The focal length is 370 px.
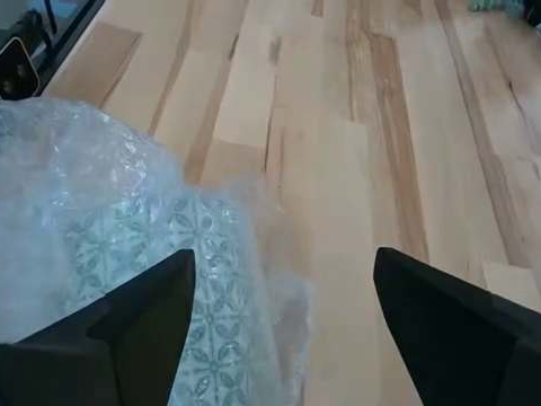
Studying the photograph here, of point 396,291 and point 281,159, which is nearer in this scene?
point 396,291

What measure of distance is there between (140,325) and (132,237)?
154mm

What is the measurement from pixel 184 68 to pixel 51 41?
0.386 feet

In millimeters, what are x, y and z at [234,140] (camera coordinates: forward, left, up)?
(297, 29, 51)

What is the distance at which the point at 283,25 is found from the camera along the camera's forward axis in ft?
1.31

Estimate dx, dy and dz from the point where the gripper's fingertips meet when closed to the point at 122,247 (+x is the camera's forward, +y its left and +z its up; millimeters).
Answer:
(93, 90, -6)

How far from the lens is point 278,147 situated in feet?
0.99

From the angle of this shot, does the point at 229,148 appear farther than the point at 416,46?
No

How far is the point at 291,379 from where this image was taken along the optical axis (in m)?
0.21

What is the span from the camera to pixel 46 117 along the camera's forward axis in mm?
227

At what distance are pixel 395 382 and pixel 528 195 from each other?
226 millimetres

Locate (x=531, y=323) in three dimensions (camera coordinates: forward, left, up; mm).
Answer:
(66, -46, -21)

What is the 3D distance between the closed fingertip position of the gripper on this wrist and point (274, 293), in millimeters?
131

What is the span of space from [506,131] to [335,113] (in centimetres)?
18.7

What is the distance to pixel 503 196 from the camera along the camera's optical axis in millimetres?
329

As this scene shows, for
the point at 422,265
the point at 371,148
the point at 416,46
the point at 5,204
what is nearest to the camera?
the point at 422,265

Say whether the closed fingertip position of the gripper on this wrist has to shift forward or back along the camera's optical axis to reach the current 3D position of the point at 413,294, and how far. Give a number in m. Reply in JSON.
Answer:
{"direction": "back", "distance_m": 0.023}

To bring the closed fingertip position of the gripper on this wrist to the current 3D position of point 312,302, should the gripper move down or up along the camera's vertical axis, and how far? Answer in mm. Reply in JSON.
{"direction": "down", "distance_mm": 46}

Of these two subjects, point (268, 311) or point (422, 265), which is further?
point (268, 311)

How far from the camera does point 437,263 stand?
0.903 ft

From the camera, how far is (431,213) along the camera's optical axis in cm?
30.0

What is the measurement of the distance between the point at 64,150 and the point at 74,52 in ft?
0.47

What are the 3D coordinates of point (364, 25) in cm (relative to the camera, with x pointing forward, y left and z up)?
(43.5, -11.1, 21.0)

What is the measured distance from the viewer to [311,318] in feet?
0.76

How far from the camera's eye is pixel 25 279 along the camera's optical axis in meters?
0.18

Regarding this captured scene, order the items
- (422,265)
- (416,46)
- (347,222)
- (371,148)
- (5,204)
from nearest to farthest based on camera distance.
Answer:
1. (422,265)
2. (5,204)
3. (347,222)
4. (371,148)
5. (416,46)

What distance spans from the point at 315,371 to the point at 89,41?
1.083ft
